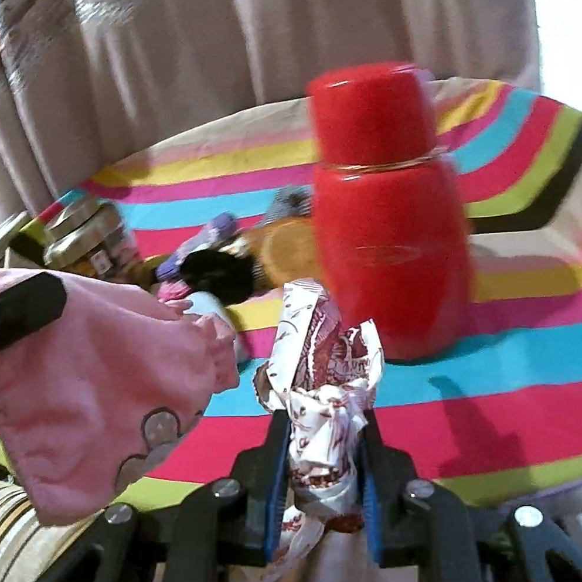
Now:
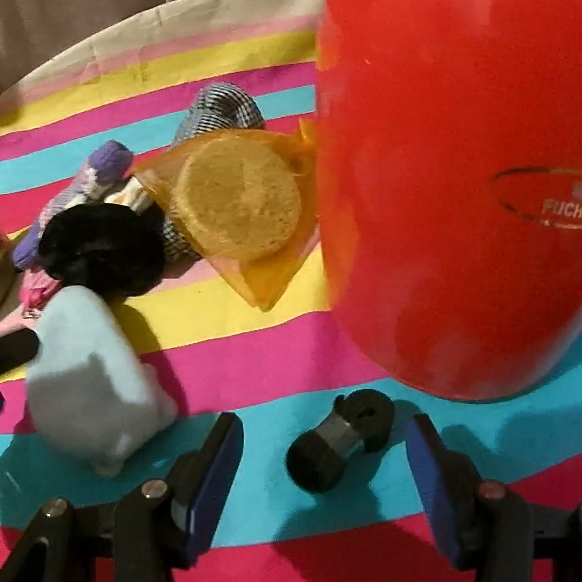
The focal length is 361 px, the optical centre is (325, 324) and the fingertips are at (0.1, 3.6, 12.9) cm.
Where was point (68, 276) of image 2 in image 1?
[197, 287]
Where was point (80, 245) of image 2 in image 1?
[205, 271]
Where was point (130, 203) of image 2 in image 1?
[236, 253]
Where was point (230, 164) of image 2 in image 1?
[292, 237]
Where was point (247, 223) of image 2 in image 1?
[298, 269]
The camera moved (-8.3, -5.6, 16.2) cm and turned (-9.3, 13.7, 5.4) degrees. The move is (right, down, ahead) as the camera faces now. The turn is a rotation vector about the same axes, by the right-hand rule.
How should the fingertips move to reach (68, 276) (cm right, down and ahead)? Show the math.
Match in image 1: (197, 287)
Lens distortion: too large to triangulate
Estimated depth ≈ 18.8 cm
Right of the camera ≈ -16.5 cm
Down from the camera ≈ -3.1 cm
From the fingertips = (right, down, depth) - fingertips = (-16.5, -3.1, 18.8) - (0.1, 3.6, 12.9) = (-16.6, -6.7, 5.9) cm
Would the fingertips close on that exact spot? no
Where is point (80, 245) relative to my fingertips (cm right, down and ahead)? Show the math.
Match in image 1: (205, 271)
Lens distortion: too large to triangulate
Estimated depth ≈ 18.8 cm
Right of the camera ≈ -15.7 cm
Down from the camera ≈ -5.1 cm
From the fingertips = (right, down, depth) - fingertips = (-15.7, -5.1, 18.8) - (0.1, 3.6, 12.9) = (-15.8, -8.7, 5.9) cm
Would the fingertips close on that exact spot? no
